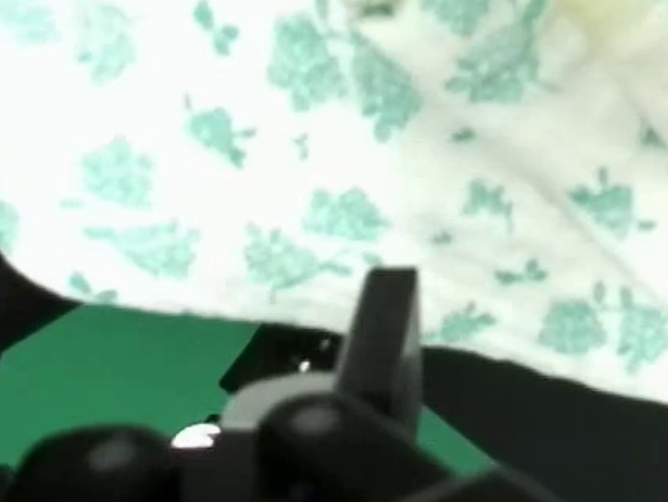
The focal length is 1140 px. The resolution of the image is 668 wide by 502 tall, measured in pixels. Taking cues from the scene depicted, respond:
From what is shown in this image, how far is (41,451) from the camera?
116 millimetres

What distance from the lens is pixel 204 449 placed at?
0.124 m

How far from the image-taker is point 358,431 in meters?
0.116

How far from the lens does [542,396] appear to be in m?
0.439

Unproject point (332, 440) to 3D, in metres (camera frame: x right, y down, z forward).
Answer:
(0.000, 0.018, 0.115)

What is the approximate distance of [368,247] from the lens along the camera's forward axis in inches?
7.00

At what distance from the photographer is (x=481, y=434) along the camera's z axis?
1.527ft

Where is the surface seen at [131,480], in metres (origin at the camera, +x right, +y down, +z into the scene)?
(-0.018, 0.020, 0.108)

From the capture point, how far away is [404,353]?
13.5cm

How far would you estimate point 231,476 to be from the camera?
11.8cm

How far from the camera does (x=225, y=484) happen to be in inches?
4.63
